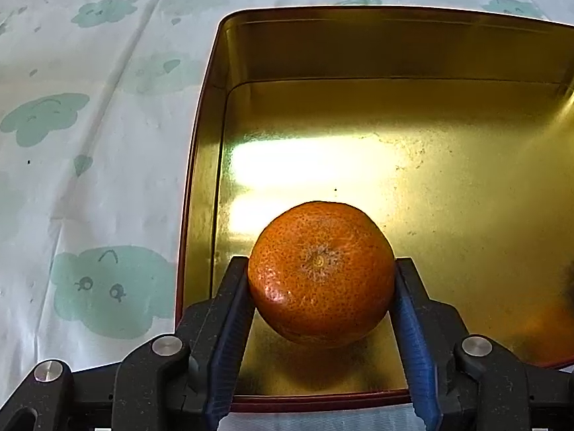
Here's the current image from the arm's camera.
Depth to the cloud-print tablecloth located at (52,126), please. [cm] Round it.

21

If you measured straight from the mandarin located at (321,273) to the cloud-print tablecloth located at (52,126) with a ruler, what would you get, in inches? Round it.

8

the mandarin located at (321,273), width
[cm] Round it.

4

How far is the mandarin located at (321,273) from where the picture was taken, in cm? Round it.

10

